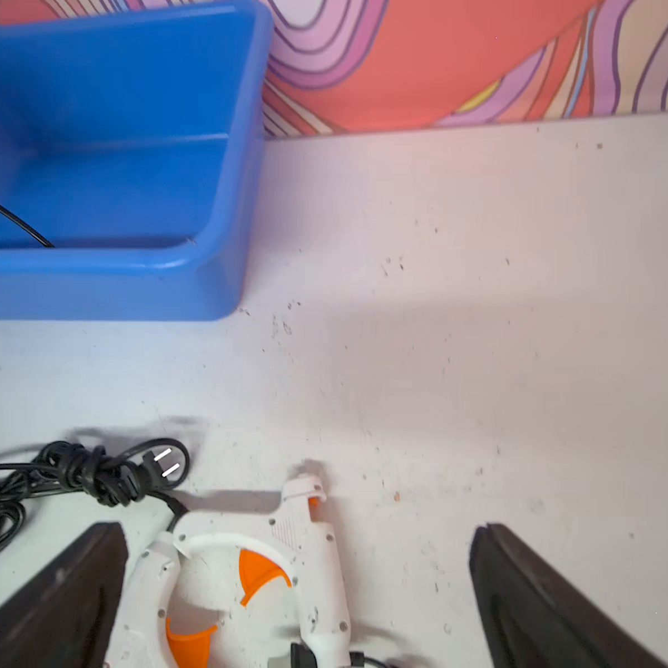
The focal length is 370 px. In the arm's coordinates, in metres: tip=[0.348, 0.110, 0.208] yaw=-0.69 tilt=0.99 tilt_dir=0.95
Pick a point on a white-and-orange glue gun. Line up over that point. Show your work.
White-and-orange glue gun: pixel (312, 554)
Where the gripper would land: (335, 558)
Gap right in the picture: about -0.015 m
Gap up in the picture: about 0.003 m
Picture right, in the arm's axes = (cos(yaw), sin(yaw)) = (cos(-0.69), sin(-0.69)) = (0.771, -0.637)
Picture up, in the arm's axes = (-sin(yaw), cos(yaw)) = (0.637, 0.771)
Move = gap right * picture right + gap up * picture up = -0.015 * (0.771, -0.637) + 0.003 * (0.637, 0.771) = (-0.010, 0.012) m
Goal = tip + move = (0.348, 0.110) + (-0.010, 0.012) = (0.338, 0.122) m
Distance to move = sqrt((-0.010)^2 + 0.012^2) = 0.016 m
Lined up to begin with (within 0.02 m)? 0.016 < 0.02, so yes
